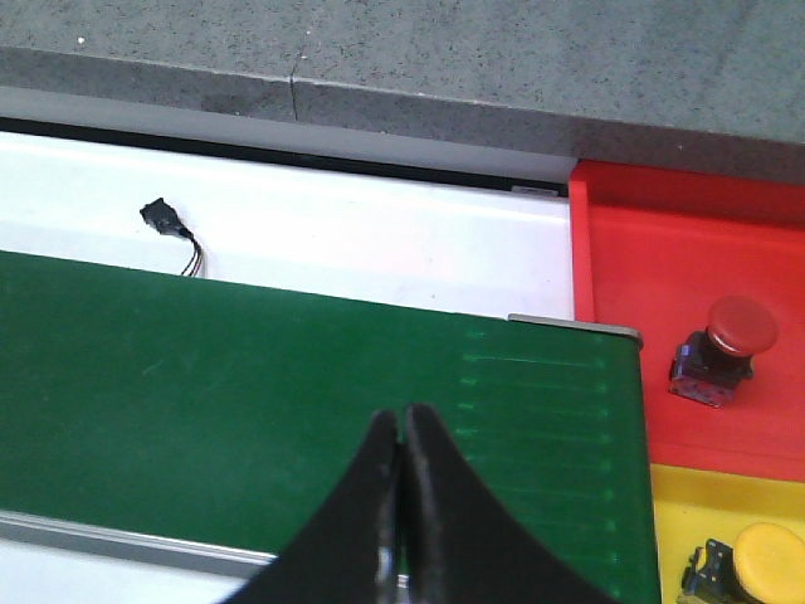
Quick one, camera's view: which side of the small black connector at <157, 214> is farther from the gripper, left or right?
1: right
2: left
Answer: 2
For an observer way out past the small black connector at <157, 214> and the yellow button at <767, 553>, facing the camera, which would be the background object, the yellow button at <767, 553> or the small black connector at <157, 214>?
1: the yellow button
2: the small black connector
Answer: 1
Going by the picture, should the red tray at <667, 242> be shifted left or right to make it less off-centre?
1: left
2: right
Answer: 1
